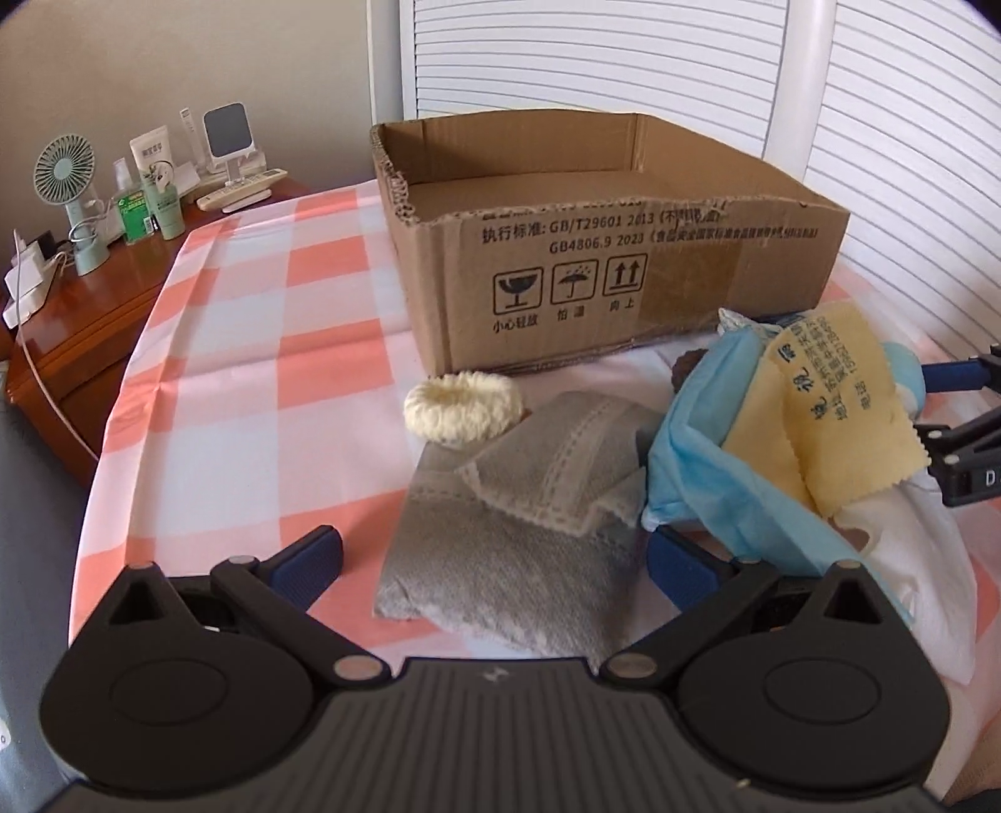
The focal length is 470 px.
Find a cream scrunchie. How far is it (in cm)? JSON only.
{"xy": [467, 408], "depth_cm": 16.9}
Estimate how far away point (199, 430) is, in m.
0.182
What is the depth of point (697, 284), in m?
0.201
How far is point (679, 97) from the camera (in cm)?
44.1
